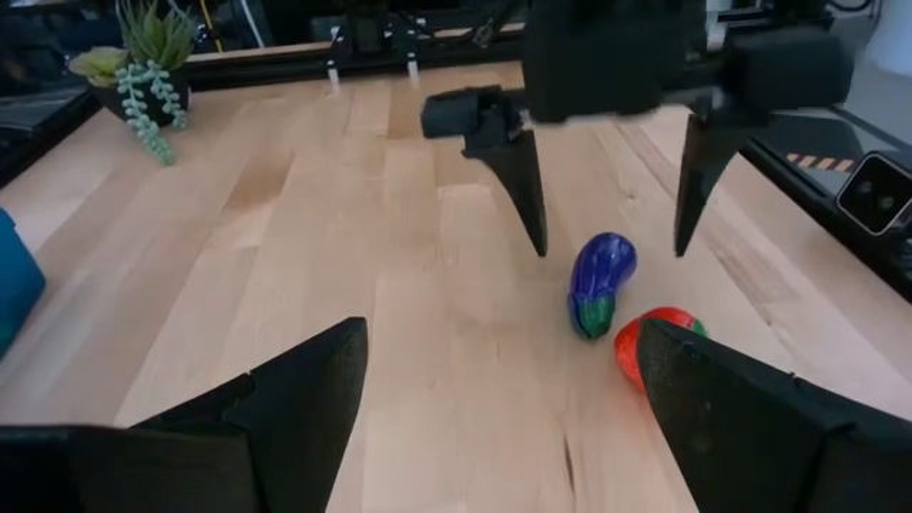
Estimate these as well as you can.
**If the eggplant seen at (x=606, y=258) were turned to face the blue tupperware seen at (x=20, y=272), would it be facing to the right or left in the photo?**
left

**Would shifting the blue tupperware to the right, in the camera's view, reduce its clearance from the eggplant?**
yes

